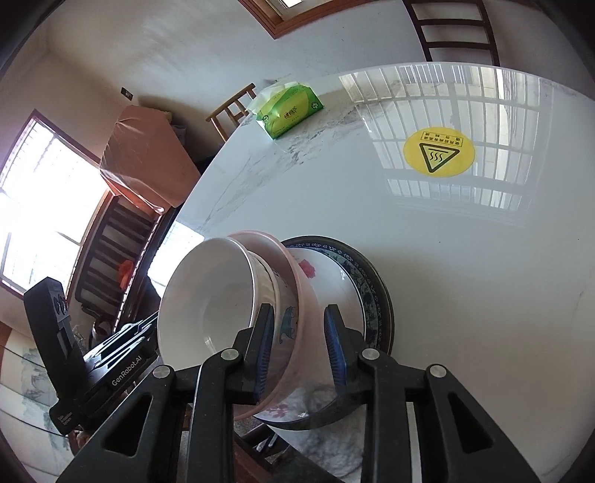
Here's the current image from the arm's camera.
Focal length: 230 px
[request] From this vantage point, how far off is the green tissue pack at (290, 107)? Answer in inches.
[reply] 15.5 inches or so.
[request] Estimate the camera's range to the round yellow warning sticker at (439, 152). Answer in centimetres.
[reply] Depth: 22.3 centimetres.
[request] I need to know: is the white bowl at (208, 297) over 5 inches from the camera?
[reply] Yep
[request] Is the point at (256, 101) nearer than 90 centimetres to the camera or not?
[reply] Yep
